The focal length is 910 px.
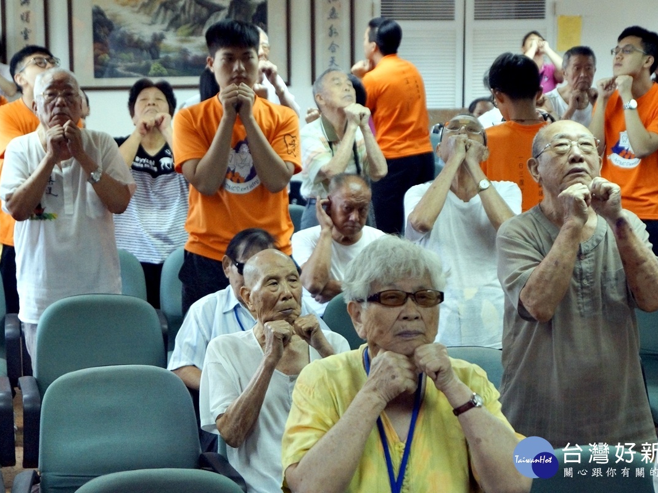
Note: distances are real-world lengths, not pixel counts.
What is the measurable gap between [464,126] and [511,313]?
93cm

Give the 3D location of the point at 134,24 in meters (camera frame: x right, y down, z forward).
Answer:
(-1.63, -1.86, 7.66)

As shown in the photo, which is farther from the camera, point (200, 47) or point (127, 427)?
point (200, 47)

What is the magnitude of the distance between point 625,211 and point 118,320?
72.3 inches

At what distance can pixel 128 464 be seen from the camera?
2.51m

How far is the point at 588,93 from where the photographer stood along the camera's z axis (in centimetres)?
443

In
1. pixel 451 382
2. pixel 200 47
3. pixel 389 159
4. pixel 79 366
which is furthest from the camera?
pixel 200 47

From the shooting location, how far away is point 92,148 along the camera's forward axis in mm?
3203

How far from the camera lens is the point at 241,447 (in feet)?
7.61

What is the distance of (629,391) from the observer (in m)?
2.15

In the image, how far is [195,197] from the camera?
3125mm

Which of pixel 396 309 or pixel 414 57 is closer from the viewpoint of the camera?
pixel 396 309

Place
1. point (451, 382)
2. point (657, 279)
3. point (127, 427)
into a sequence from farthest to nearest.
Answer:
point (127, 427)
point (657, 279)
point (451, 382)

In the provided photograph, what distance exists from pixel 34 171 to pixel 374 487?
196cm

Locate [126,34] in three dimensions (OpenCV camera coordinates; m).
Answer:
(-1.70, -1.78, 7.66)

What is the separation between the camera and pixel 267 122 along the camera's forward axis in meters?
3.18

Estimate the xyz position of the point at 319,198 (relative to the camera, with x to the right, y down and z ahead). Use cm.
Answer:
(-4, -19, 360)

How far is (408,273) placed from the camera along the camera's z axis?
68.2 inches

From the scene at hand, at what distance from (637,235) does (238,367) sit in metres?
1.04

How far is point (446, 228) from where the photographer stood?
2.85m

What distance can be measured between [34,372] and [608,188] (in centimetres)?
206

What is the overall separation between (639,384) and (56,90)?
2.08 metres

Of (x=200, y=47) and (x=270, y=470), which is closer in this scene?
(x=270, y=470)
